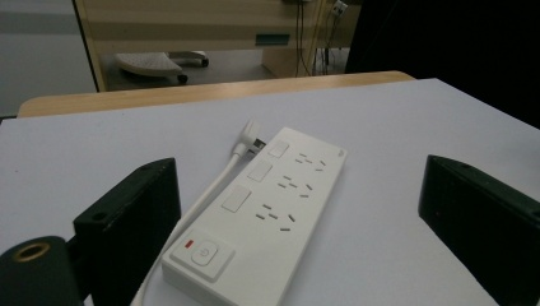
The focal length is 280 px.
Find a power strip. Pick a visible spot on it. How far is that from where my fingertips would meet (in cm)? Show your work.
Where the fingertips would meet: pixel (293, 171), depth: about 11.4 cm
Power strip: pixel (229, 263), depth: about 19.5 cm
Ahead = object depth - fingertip depth = 19.5 - 11.4 = 8.1 cm
Right of the fingertips: about -3.8 cm
Down from the fingertips: about 7.0 cm
Straight-line distance = sqrt(ahead^2 + right^2 + down^2) = sqrt(8.1^2 + (-3.8)^2 + 7.0^2) = 11.4 cm
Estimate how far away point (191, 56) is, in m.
1.879
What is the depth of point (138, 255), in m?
0.074
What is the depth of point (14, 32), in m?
0.997
